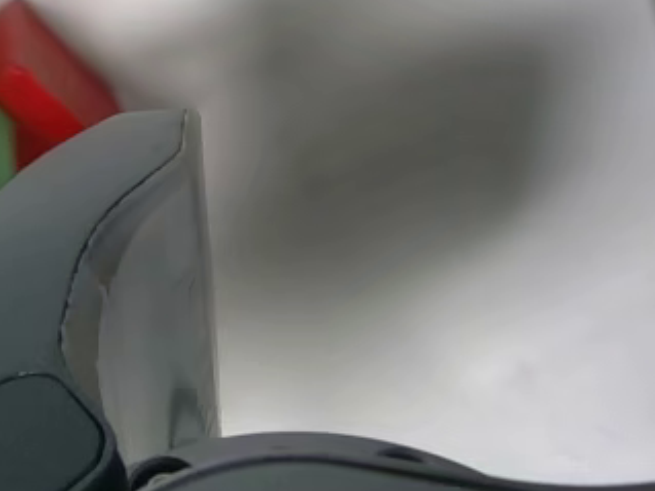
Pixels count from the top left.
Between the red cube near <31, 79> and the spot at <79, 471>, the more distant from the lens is the red cube near <31, 79>.
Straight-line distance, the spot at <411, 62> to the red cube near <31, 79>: 11.4cm.
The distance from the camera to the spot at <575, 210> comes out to 29.1cm.
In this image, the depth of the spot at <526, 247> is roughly 29.5cm.
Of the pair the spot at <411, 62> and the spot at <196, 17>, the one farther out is the spot at <411, 62>.
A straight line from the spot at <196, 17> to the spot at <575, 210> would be 15.5cm long.
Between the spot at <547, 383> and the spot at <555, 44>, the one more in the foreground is the spot at <555, 44>.
